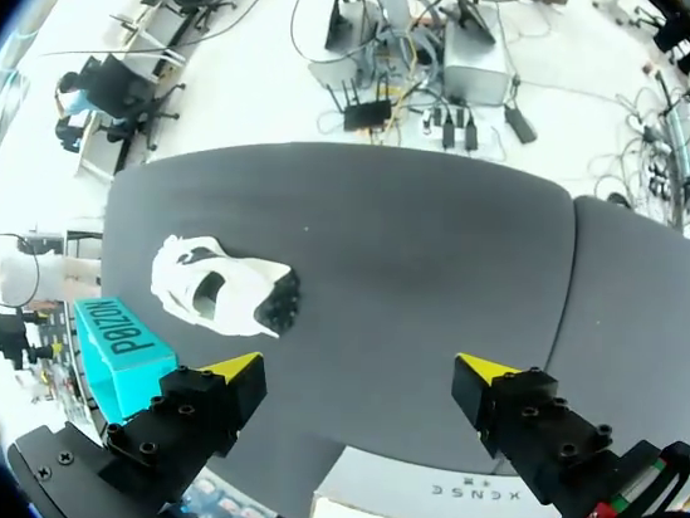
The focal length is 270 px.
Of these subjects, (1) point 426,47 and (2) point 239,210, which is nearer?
(2) point 239,210

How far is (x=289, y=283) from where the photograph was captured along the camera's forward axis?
12.83 inches

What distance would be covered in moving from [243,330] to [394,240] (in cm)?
18.9

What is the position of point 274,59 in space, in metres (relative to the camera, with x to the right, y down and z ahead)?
(-0.497, -1.333, 1.371)

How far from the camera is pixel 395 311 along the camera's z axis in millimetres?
283

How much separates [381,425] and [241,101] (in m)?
1.855

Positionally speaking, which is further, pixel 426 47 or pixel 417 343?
pixel 426 47

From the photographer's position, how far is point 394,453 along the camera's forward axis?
27.6cm

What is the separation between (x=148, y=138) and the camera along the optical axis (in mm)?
1867

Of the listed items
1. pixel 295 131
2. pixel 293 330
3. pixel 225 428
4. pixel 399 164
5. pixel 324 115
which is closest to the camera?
pixel 225 428

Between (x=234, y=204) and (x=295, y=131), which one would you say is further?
(x=295, y=131)

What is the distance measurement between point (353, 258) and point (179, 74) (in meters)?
3.049

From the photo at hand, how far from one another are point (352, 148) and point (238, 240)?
20.7 cm

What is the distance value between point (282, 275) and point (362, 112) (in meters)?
0.906

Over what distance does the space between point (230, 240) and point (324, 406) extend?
0.891 feet

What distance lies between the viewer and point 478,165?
0.252 m

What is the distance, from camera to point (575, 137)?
2.396ft

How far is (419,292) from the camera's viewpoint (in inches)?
10.79

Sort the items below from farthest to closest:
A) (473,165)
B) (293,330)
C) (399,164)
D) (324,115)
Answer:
(324,115) → (293,330) → (399,164) → (473,165)

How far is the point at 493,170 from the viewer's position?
245 mm

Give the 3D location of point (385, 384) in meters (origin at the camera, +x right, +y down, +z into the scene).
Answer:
(0.046, 0.147, 0.285)

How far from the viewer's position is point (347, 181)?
1.004 ft

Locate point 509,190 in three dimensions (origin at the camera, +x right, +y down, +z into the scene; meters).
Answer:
(0.176, -0.074, 0.239)
